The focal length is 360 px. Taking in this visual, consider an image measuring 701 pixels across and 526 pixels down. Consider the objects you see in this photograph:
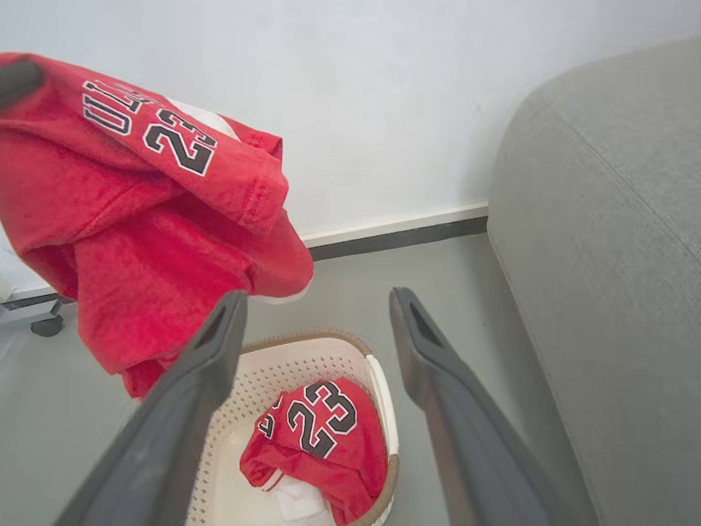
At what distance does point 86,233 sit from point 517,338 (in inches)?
21.64

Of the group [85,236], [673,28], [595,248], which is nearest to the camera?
[85,236]

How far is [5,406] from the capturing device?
669mm

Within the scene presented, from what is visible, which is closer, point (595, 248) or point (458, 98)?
point (595, 248)

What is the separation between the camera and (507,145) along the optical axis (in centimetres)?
45.9

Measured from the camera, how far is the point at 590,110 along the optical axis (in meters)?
0.348

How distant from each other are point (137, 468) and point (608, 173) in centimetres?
36.2

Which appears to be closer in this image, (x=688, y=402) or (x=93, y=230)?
(x=93, y=230)

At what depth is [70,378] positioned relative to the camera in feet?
2.254

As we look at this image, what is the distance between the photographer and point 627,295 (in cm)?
25.7

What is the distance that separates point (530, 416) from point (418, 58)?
1.673ft

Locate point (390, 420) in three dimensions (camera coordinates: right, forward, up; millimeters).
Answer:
(38, 351, -154)

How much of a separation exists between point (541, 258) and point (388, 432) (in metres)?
0.231

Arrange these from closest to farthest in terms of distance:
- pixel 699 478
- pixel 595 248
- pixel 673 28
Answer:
1. pixel 699 478
2. pixel 595 248
3. pixel 673 28

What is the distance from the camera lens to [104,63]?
504 mm

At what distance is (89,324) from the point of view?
17.1 cm

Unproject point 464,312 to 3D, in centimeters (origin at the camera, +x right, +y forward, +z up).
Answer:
(18.5, 60.1, -8.2)

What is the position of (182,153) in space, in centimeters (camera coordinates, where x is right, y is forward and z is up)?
(-7.9, 16.3, 5.1)

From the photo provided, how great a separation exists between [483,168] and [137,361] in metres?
0.611

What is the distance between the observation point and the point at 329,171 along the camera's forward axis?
63.8 centimetres

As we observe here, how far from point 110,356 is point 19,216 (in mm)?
79

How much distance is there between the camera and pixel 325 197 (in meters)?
0.675

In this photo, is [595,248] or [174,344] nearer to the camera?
[174,344]
